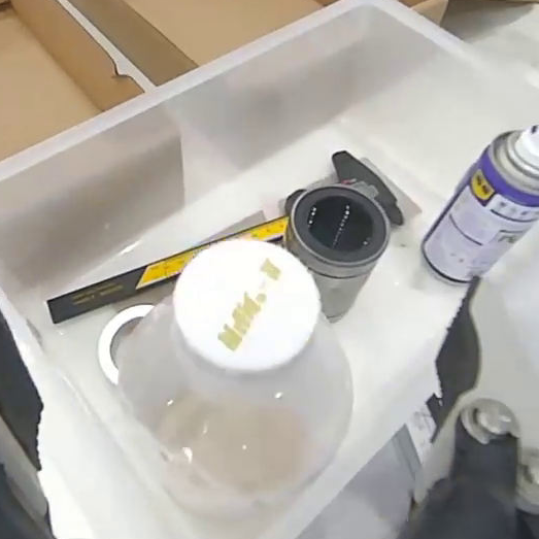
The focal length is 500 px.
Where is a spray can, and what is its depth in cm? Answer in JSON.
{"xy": [497, 202], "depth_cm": 25.1}
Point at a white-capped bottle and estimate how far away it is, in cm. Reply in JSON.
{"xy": [244, 372], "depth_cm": 9.0}
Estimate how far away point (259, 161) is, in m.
0.365
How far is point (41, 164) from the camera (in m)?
0.233
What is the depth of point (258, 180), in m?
0.359
